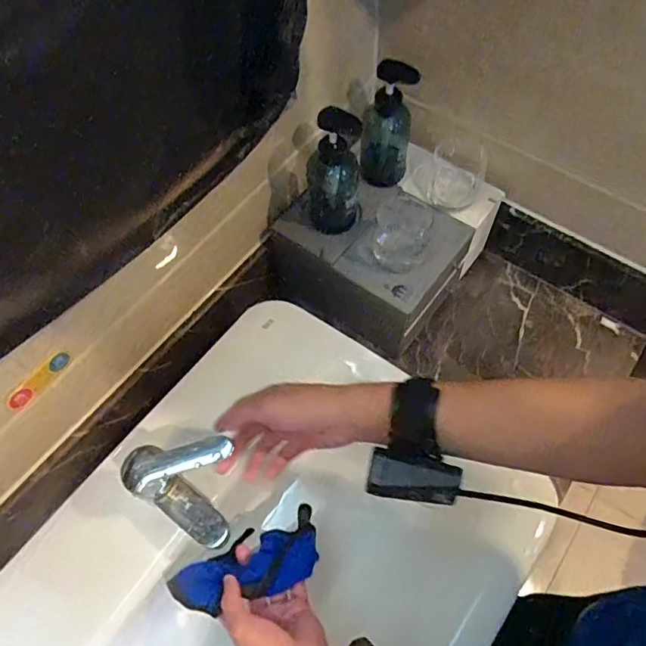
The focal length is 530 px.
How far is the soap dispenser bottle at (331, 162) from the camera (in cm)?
65.7
